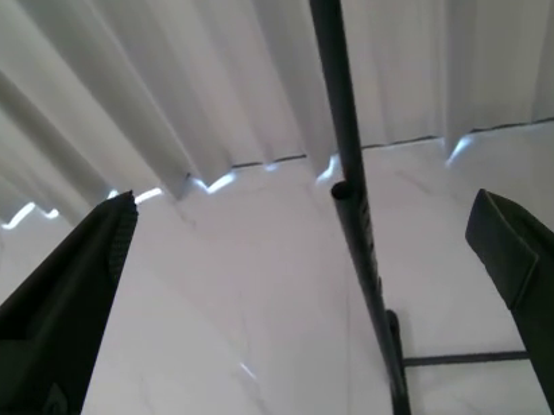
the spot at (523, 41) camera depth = 112 centimeters
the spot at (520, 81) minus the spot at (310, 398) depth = 18 centimeters
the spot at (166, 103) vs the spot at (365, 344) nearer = The spot at (365, 344)
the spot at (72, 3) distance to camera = 104 centimeters
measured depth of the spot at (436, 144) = 139 centimeters
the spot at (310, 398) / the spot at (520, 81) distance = 103 centimeters
